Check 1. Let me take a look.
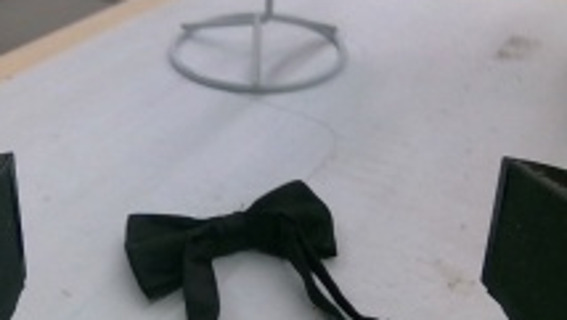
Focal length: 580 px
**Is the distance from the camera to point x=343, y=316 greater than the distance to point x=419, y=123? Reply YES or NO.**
NO.

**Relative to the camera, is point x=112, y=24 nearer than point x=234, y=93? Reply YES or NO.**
NO.

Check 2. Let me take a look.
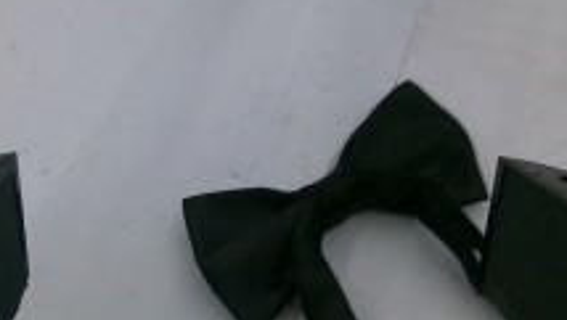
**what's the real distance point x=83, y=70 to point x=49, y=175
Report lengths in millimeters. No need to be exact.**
48

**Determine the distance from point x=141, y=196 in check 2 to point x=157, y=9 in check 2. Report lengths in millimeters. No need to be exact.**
86

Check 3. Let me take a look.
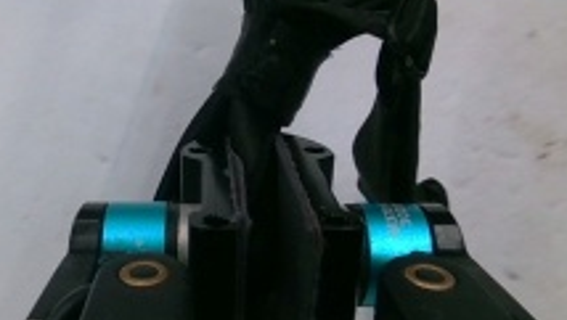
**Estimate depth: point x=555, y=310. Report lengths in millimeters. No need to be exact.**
173

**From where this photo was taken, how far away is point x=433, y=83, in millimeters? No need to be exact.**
194

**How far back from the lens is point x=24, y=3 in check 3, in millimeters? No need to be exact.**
191

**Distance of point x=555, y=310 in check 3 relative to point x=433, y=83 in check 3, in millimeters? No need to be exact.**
75

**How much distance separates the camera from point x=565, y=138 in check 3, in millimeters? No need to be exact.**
191

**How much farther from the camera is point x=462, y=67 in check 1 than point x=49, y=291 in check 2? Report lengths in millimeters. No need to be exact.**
263

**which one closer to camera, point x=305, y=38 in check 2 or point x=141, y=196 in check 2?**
point x=141, y=196 in check 2

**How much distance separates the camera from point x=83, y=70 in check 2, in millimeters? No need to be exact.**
225

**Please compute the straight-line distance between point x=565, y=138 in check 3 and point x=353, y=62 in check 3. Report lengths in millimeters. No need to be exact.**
68

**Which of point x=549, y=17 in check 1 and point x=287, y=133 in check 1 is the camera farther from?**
point x=549, y=17 in check 1

